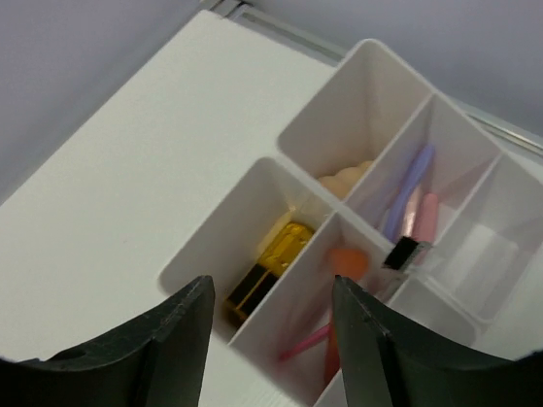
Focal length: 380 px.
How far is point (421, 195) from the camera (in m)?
0.30
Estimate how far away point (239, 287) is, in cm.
26.5
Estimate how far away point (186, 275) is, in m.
0.21
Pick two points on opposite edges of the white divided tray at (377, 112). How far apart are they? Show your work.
Real size ≈ 15.7 cm
Edges: (264, 158), (475, 341)
Size in pixels = √((475 - 264)² + (341 - 158)²) = 279 px
